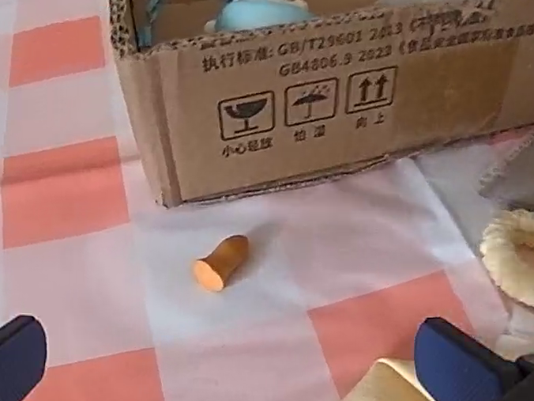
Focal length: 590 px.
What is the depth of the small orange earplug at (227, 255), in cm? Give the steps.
Physical span ≈ 2.5 cm
Opposite edges: (199, 284), (246, 237)
Span in pixels = √((246 - 199)² + (284 - 237)²) = 66 px
Depth = focal length × physical span / span in pixels = 590 × 2.5 / 66 = 22.3 cm
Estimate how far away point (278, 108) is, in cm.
21.1
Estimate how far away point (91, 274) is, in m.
0.221
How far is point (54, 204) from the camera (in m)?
0.246
